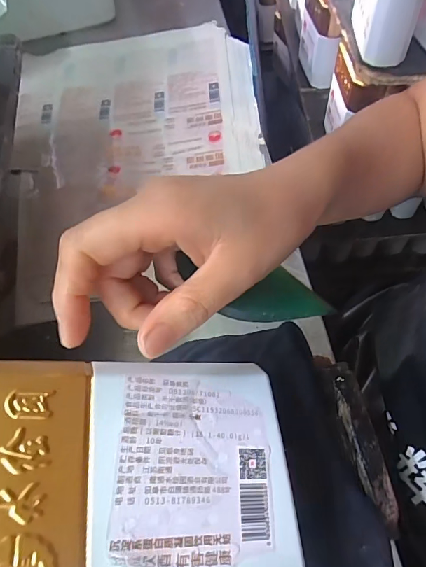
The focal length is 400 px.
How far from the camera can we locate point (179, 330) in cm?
17.5

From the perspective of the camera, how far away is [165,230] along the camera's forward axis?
6.71 inches

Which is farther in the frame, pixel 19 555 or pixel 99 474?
pixel 99 474

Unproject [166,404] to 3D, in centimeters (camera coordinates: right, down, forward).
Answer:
(-2.1, 5.6, 18.5)

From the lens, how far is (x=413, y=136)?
285 millimetres

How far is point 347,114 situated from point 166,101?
25.5 centimetres

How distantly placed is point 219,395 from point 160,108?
18.19 inches

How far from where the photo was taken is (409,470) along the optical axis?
27.2 centimetres

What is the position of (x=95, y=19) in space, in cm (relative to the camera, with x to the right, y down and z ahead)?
(-18.5, -42.3, 68.7)

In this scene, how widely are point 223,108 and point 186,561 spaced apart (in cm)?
50.0

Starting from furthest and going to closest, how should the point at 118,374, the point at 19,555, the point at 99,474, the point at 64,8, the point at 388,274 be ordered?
the point at 64,8 > the point at 388,274 > the point at 118,374 > the point at 99,474 > the point at 19,555

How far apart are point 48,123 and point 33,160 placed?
66mm

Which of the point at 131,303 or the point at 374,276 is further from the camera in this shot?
the point at 374,276

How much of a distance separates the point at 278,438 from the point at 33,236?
0.363 meters

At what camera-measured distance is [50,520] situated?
0.483 feet

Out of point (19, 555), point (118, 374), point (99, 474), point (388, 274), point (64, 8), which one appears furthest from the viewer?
point (64, 8)

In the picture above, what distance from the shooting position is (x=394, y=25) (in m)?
0.428

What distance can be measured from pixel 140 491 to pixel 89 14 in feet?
2.435

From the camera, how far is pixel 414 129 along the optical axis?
11.29 inches

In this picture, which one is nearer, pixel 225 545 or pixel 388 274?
pixel 225 545

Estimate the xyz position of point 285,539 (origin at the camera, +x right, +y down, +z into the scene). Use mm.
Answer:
(33, 116, 171)

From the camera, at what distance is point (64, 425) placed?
166mm

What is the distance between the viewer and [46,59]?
0.651m
